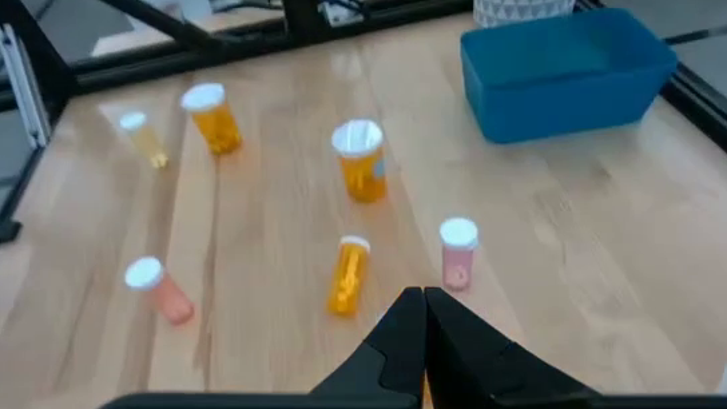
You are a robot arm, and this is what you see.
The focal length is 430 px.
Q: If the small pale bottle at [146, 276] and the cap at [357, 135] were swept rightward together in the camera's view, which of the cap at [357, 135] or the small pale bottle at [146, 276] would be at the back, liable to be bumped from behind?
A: The small pale bottle.
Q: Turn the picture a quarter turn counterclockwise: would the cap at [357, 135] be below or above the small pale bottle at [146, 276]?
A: Above.
